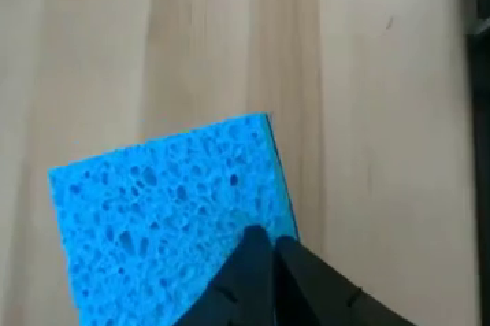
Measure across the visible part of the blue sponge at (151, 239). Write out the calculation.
Physical size: about 5.8 cm
Edge pixels: (68, 262), (289, 203)
Size in pixels = sqrt((289 - 68)^2 + (262 - 203)^2) = 229 px
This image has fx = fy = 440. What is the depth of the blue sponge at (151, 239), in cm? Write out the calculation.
Depth = focal length * physical size / size in pixels = 440 * 5.8 / 229 = 11.1 cm
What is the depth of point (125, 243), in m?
0.112
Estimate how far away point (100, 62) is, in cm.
18.3
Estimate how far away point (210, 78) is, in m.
0.184
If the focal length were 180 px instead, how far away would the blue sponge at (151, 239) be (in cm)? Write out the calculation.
Depth = focal length * physical size / size in pixels = 180 * 5.8 / 229 = 4.6 cm
